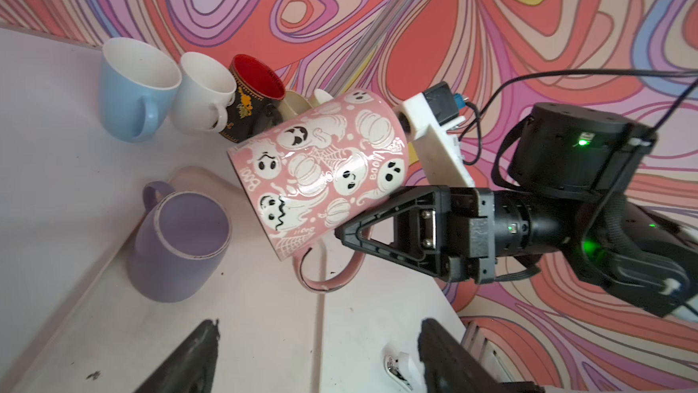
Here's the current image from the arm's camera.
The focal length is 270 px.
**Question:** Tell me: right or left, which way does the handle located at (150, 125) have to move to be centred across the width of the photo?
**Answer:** right

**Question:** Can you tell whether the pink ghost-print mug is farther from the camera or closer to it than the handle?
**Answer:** closer

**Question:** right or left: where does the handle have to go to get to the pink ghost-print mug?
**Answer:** right

